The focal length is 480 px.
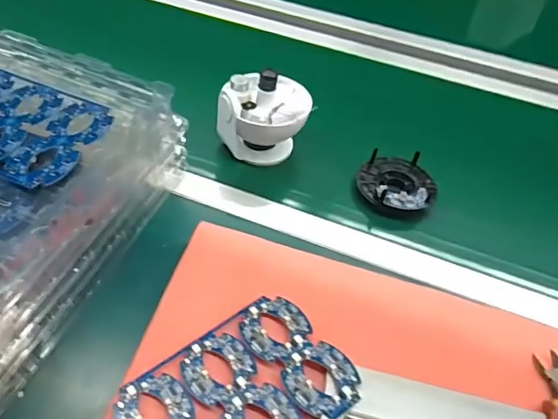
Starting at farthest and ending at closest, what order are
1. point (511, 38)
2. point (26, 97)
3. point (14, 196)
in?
point (511, 38), point (26, 97), point (14, 196)

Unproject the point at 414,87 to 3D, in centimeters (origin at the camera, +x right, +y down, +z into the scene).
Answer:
(41.9, -38.6, 161.4)

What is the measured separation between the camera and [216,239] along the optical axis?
54.3cm

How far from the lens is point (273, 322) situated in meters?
0.482

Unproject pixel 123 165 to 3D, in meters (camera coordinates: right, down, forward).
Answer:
(-0.165, -0.045, 0.494)

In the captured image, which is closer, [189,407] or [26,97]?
[189,407]

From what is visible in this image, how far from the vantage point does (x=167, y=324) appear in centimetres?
48.8

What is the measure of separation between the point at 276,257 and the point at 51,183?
0.824ft

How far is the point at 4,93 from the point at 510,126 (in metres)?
1.300

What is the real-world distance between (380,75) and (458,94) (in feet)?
0.901

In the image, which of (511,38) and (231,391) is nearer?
(231,391)

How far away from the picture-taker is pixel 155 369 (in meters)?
0.439

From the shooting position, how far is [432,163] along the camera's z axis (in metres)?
1.583

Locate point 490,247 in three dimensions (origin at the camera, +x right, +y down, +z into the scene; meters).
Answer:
(0.608, 0.118, 1.479)

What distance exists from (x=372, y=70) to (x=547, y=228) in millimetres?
734

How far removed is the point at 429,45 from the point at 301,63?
39.1 cm

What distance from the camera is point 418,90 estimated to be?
161.0cm

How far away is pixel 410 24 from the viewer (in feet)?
5.307

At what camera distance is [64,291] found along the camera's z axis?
0.460 m

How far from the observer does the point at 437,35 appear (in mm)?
1567

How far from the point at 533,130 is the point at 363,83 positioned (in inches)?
22.04

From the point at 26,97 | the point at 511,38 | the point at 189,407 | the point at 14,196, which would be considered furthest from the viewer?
the point at 511,38

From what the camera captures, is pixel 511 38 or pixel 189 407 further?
pixel 511 38
